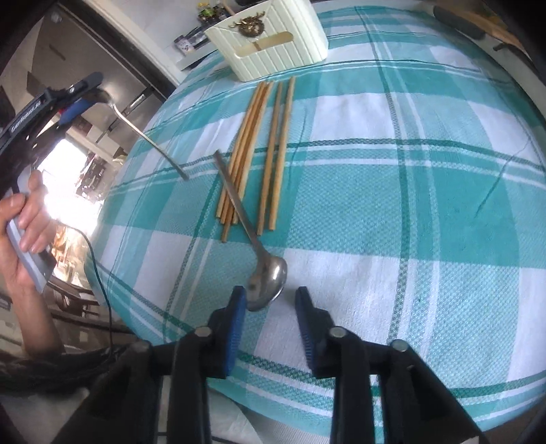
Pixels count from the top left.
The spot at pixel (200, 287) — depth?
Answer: about 6.4 inches
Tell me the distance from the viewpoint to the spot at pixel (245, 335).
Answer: about 5.1 inches
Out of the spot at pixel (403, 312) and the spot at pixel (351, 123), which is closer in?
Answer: the spot at pixel (403, 312)
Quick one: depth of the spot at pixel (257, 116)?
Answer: about 8.6 inches
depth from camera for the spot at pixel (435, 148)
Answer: about 4.5 inches
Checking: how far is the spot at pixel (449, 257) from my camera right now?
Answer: about 3.6 inches
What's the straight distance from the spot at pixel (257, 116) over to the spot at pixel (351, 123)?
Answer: about 4.5 inches
